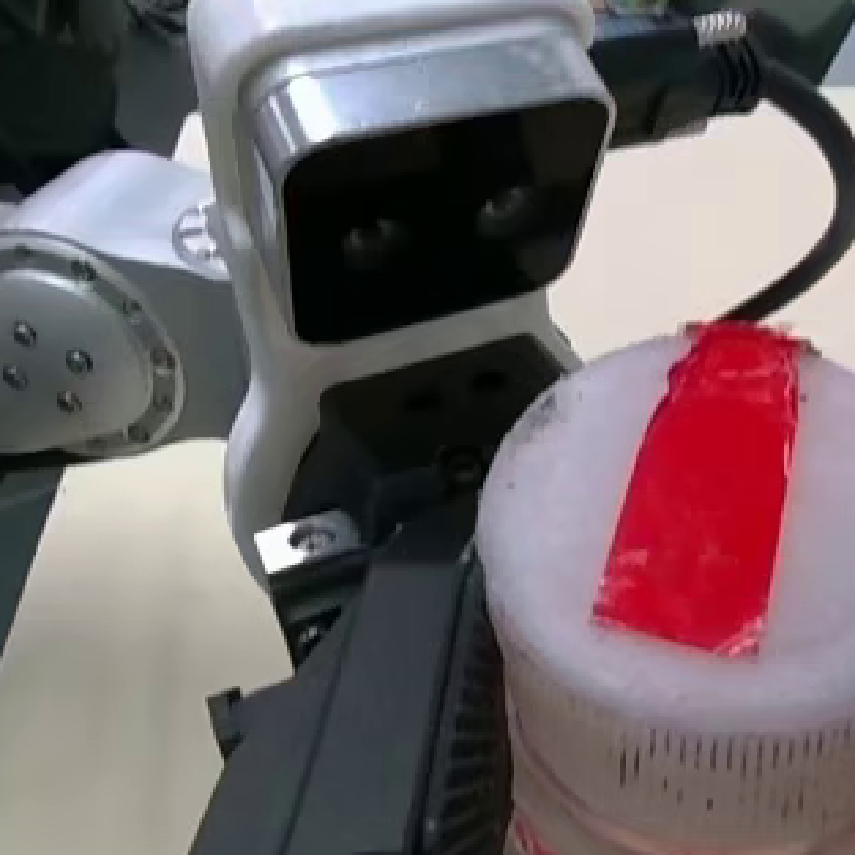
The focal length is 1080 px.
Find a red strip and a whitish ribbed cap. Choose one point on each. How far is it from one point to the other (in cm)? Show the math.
Red strip: at (703, 506), depth ≈ 7.9 cm
Whitish ribbed cap: at (703, 779), depth ≈ 7.4 cm
Gap across the image ≈ 1.9 cm
Depth gap = 7.9 − 7.4 = 0.5 cm
Distance = √(gap across the image² + depth gap²) = √(1.9² + 0.5²) = 2.0 cm
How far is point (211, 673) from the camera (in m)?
0.340
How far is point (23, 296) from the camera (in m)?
0.222
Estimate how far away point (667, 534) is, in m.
0.077
